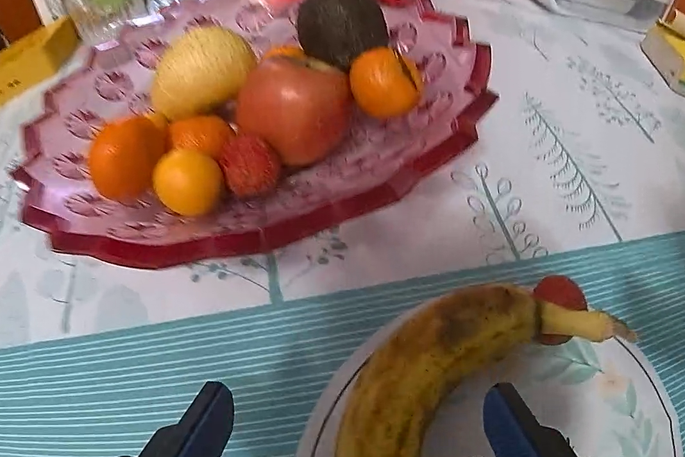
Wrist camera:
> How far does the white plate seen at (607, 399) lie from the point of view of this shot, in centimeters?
Roughly 16.3 centimeters
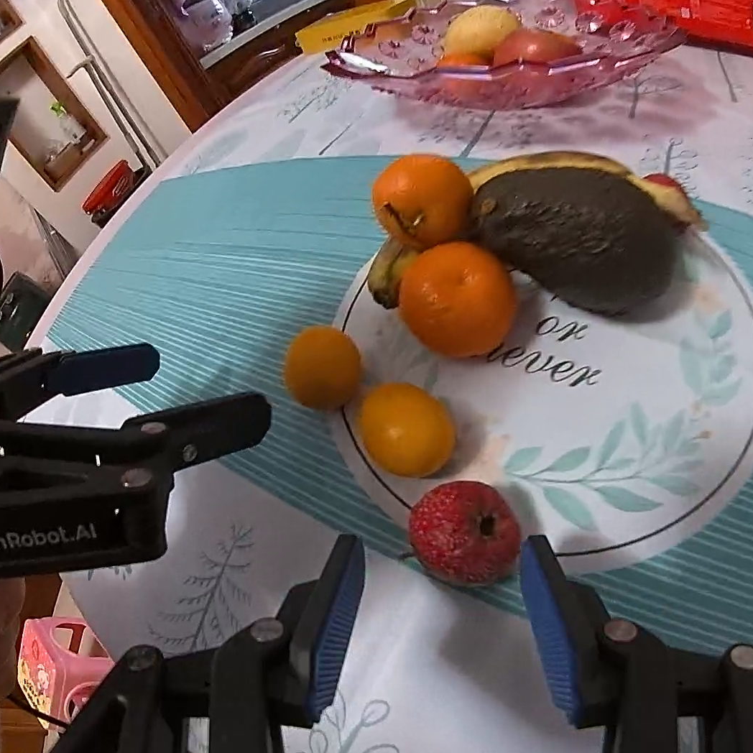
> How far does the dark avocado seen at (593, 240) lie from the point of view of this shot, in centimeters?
Roughly 13.3 centimeters
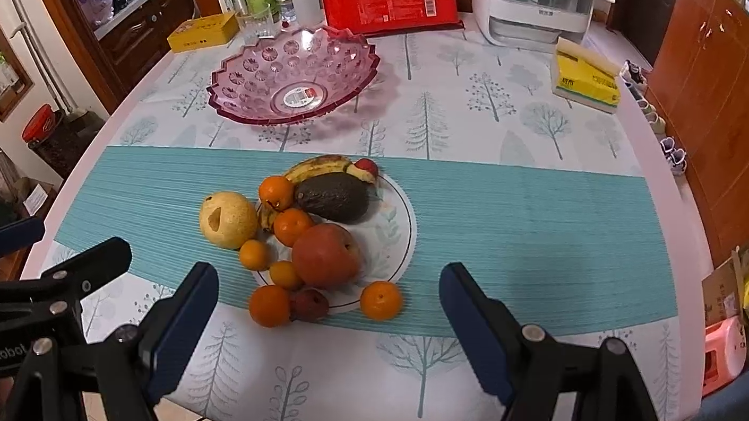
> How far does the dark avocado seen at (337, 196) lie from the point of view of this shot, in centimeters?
Roughly 34.4 centimeters
